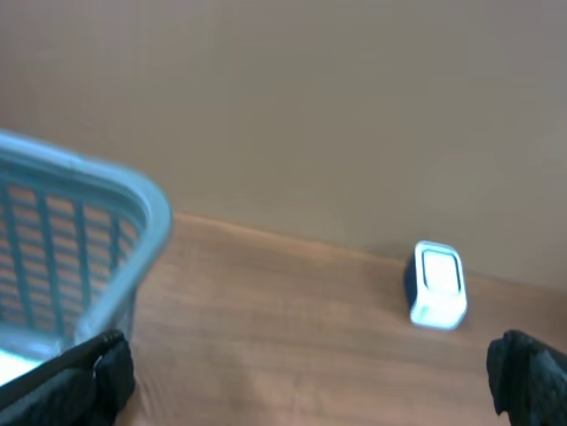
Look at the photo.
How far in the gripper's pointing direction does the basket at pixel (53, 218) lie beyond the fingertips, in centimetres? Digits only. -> 24.4
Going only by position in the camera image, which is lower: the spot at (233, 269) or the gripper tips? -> the gripper tips
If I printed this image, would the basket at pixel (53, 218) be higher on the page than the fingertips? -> yes
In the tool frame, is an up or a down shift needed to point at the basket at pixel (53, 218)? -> down
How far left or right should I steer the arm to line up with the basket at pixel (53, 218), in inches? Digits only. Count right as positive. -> -9.6
